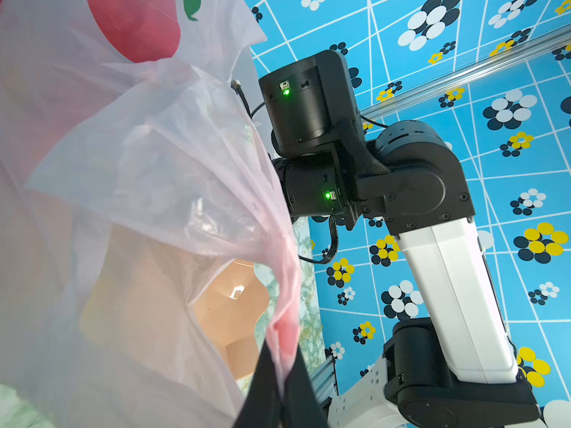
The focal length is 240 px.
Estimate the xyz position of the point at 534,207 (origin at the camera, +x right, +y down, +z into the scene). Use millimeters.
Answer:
(627, -17, 620)

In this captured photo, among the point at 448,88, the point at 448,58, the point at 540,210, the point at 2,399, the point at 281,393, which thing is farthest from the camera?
the point at 448,88

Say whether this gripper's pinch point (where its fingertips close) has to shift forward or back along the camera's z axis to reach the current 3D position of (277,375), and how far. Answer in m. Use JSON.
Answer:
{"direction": "back", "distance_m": 0.027}

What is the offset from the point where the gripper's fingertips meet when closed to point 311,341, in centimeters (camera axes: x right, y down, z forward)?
(7.6, 28.9, 60.4)

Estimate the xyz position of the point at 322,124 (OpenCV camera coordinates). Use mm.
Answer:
(27, -63, 175)

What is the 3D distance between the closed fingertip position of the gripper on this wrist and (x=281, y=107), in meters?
0.140

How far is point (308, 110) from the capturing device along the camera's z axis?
6.64 inches

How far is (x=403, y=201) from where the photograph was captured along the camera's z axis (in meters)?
0.170

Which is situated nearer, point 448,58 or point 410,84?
point 448,58

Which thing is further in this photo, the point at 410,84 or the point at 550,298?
the point at 410,84

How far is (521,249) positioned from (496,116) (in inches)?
13.77

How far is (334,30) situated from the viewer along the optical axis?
0.550m

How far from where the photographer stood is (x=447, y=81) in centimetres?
73.0

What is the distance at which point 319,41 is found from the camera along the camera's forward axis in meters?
0.574

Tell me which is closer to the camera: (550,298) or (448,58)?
(550,298)

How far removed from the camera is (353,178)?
0.183 meters

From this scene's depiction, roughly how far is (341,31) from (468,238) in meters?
0.562

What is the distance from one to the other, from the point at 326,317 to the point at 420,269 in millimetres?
672

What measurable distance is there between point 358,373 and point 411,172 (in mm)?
776

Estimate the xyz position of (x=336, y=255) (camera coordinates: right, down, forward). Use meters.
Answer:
(0.177, 0.131, 0.846)

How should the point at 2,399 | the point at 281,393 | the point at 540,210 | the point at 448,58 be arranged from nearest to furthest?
the point at 281,393 < the point at 2,399 < the point at 540,210 < the point at 448,58

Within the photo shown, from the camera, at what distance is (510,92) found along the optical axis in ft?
2.203

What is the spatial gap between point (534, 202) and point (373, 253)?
0.412m

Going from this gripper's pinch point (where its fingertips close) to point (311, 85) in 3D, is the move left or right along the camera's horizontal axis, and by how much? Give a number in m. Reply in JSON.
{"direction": "right", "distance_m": 0.021}

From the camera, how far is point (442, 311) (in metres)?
0.234

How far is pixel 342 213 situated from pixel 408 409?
0.222m

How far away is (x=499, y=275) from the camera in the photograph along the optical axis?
0.638 metres
